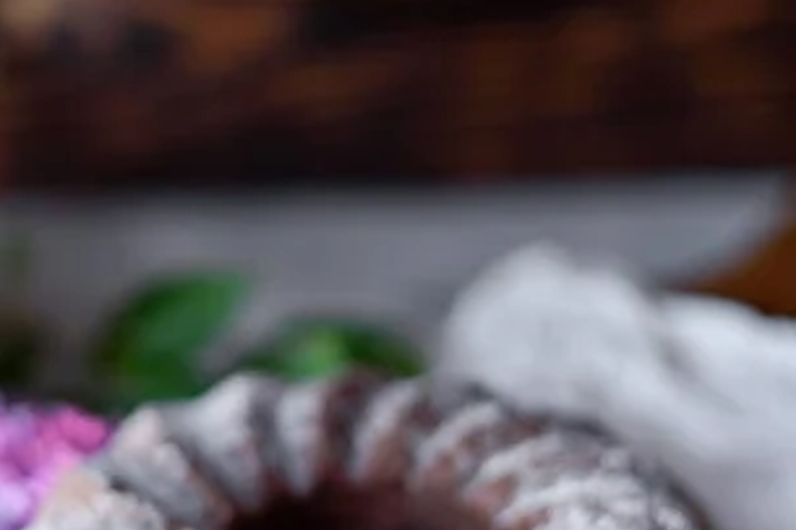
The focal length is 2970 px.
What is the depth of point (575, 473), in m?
0.962
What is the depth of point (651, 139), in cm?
148.9
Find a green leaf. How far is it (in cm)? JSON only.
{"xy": [335, 351], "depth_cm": 111.4}
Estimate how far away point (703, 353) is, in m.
1.144
